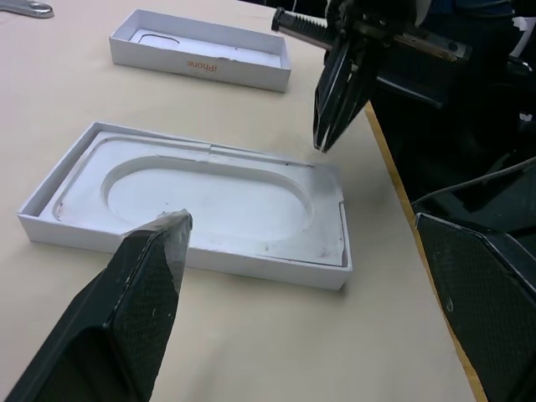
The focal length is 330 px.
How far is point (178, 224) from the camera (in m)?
0.092
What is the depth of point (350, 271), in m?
0.183
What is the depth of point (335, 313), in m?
0.182
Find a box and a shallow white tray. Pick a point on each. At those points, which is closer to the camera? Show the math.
Box: at (193, 45), depth ≈ 38.7 cm
Shallow white tray: at (266, 213), depth ≈ 21.9 cm
Comparison: 21.9 < 38.7
Closer to the camera: shallow white tray
